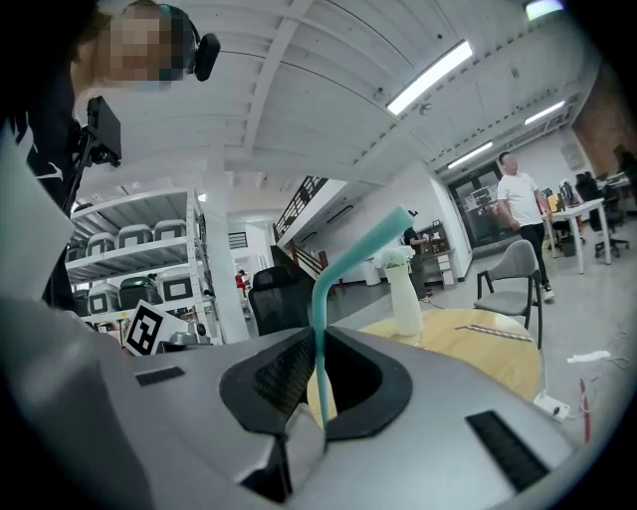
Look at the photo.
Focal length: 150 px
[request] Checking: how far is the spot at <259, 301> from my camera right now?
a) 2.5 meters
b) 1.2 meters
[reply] b
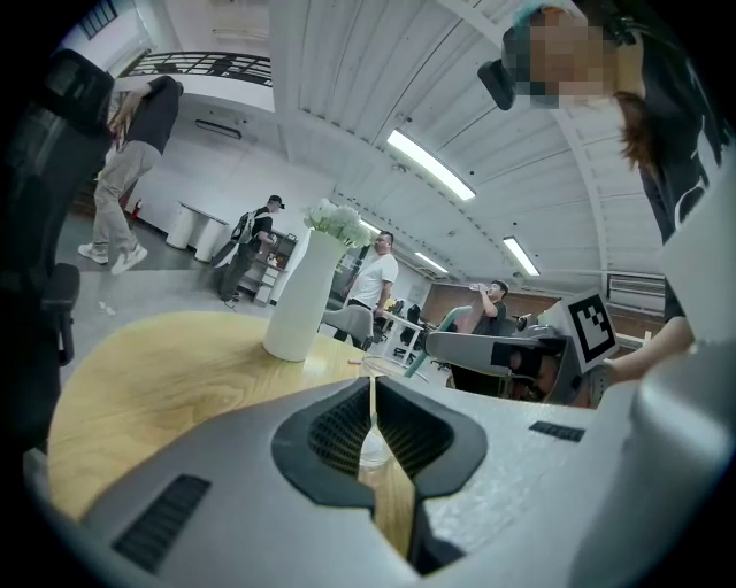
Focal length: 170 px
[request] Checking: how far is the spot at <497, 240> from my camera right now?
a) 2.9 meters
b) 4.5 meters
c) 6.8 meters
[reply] a
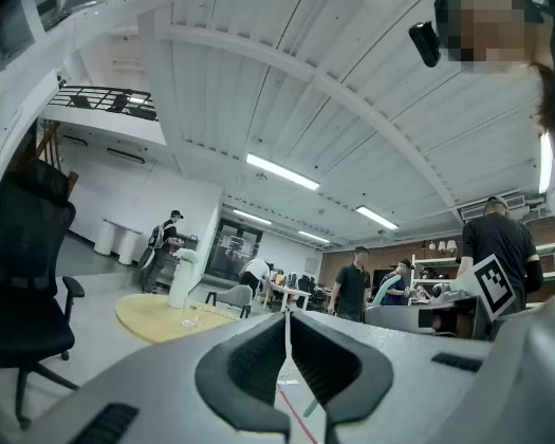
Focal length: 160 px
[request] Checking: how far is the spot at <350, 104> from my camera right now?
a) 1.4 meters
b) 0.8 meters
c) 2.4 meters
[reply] a
